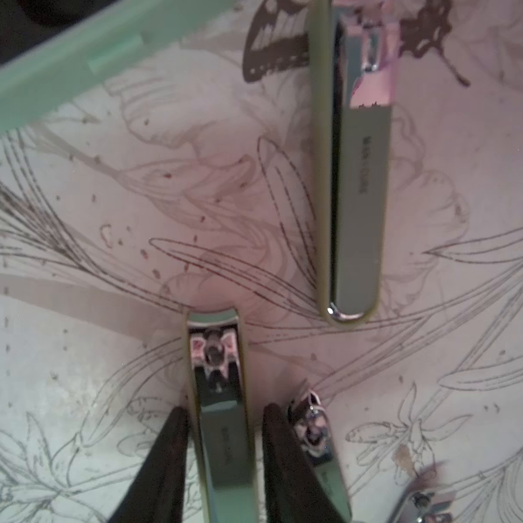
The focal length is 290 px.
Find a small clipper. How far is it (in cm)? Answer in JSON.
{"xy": [353, 28], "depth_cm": 6.8}
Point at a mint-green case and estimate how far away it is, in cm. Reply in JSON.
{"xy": [133, 28], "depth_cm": 6.3}
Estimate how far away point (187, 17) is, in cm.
7.2
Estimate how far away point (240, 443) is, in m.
0.09
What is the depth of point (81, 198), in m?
0.08
